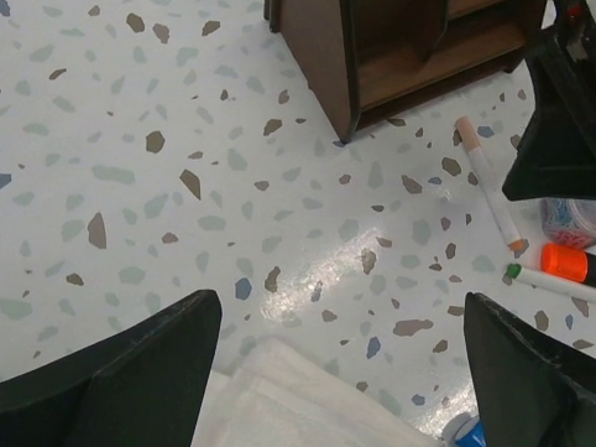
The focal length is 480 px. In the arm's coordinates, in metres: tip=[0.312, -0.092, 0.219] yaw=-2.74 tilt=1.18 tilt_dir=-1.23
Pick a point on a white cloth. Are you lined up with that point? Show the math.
White cloth: pixel (291, 440)
Going straight down, the gripper lands at: (309, 350)
Gap right in the picture ≈ -0.011 m
Gap up in the picture ≈ -0.056 m
Picture right, in the arm's axes = (cos(yaw), sin(yaw)) = (cos(-2.74), sin(-2.74)) = (-0.920, -0.391)
Picture up, in the arm's axes = (-sin(yaw), cos(yaw)) = (0.391, -0.920)
Move = gap right × picture right + gap up × picture up = -0.011 × (-0.920, -0.391) + (-0.056) × (0.391, -0.920) = (-0.012, 0.056) m
Target = tip + move = (0.312, -0.092) + (-0.012, 0.056) = (0.300, -0.036) m
Distance to move = √((-0.012)² + 0.056²) = 0.057 m
Lined up (within 0.02 m)? 0.057 ≥ 0.02, so no
